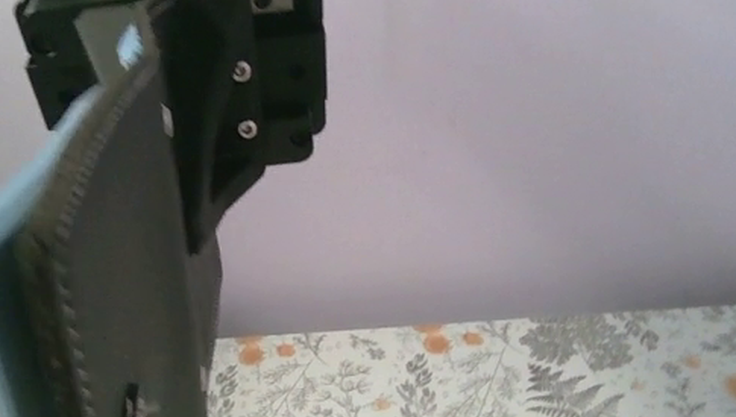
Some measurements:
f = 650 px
1. What's the depth to the surface at [47, 102], in cm? Return JSON.
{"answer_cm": 21.0}
2. Distance from the surface at [305, 173] to the surface at [521, 129], in cm? Return JSON.
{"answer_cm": 21.8}
3. What's the depth of the surface at [305, 173] in this frame, in cm? Return JSON.
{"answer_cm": 68.7}
4. In three-dimensional space, how far apart are the surface at [430, 237] and the surface at [317, 188], in cm? Return JSON.
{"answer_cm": 13.7}
5. Say the depth of the surface at [333, 278]. I need it in cm. Return JSON.
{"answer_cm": 75.6}
